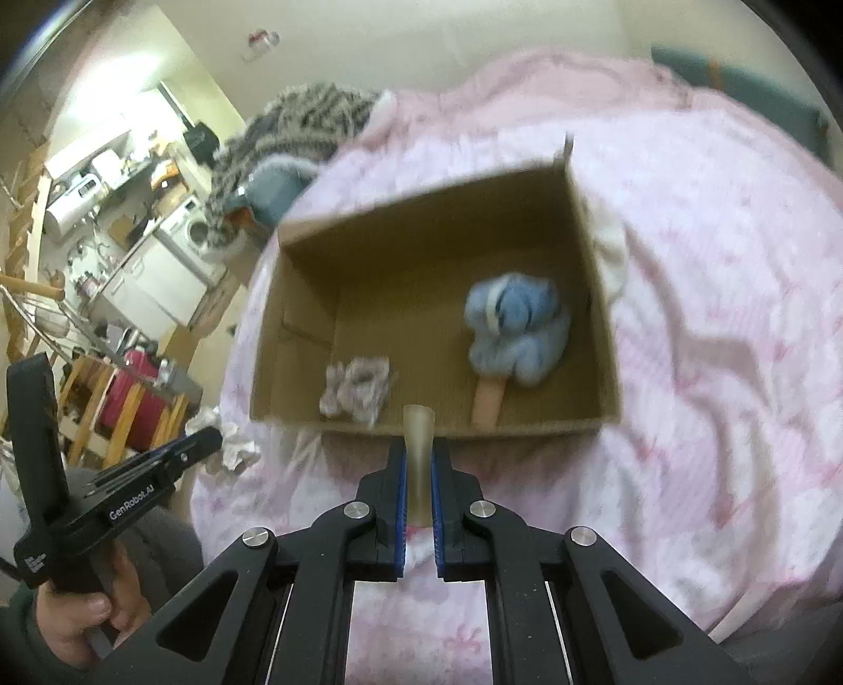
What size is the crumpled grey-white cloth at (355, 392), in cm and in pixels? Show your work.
Physical span ≈ 6.1 cm
Opposite edges: (349, 415), (364, 358)
Span in the image = √((364 − 349)² + (415 − 358)²) = 59 px
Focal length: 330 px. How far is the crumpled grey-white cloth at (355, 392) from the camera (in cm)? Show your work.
Depth = focal length × physical span ÷ span in the image = 330 × 6.1 ÷ 59 = 34.1 cm
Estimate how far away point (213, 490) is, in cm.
33.7
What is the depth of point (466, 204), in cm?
24.1
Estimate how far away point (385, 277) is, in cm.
36.0
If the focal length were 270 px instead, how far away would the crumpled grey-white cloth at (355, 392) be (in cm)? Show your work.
Depth = focal length × physical span ÷ span in the image = 270 × 6.1 ÷ 59 = 27.9 cm
